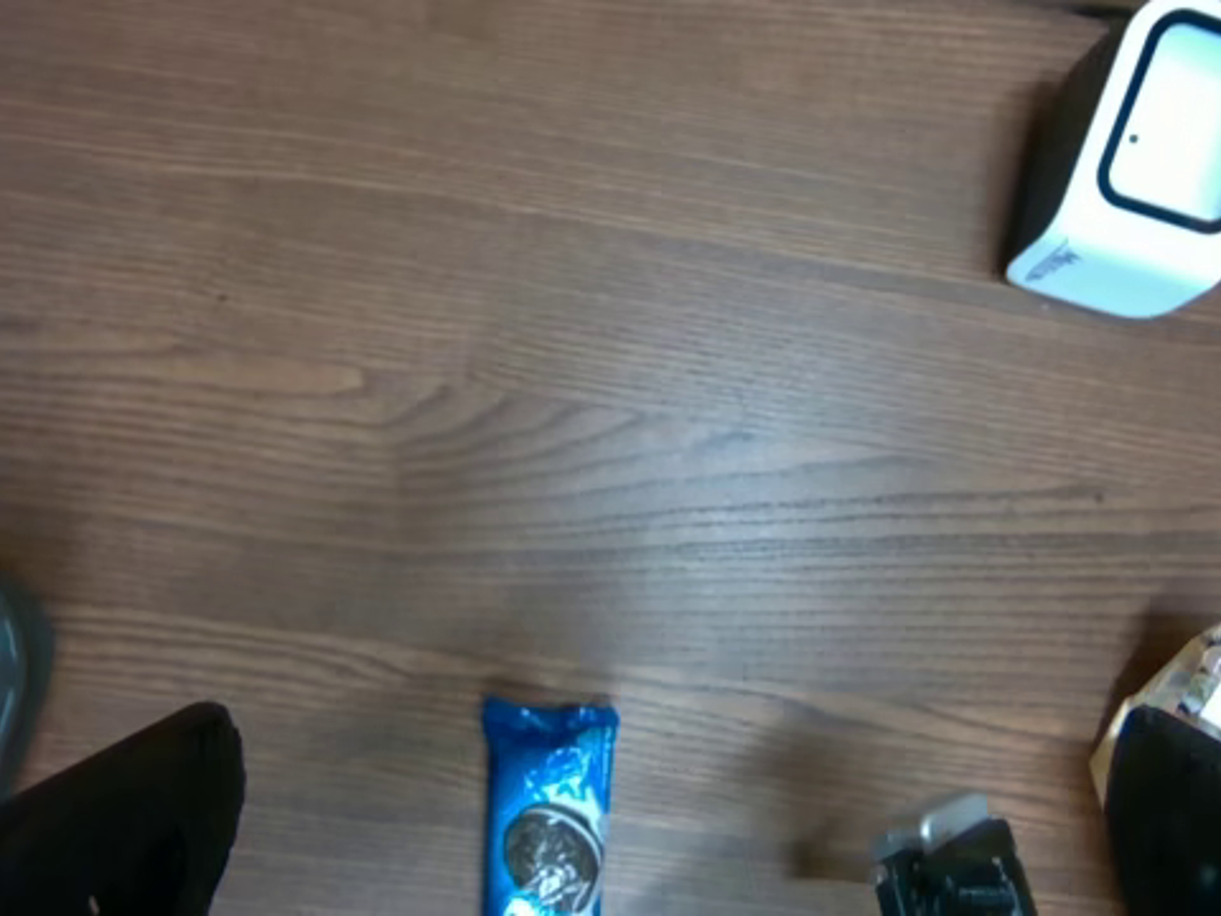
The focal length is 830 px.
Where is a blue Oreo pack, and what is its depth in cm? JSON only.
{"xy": [550, 746], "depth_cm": 36.1}
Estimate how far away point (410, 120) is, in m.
0.401
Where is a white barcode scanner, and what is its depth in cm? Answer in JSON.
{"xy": [1166, 125], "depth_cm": 36.2}
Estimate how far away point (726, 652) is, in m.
0.397
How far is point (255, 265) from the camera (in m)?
0.387
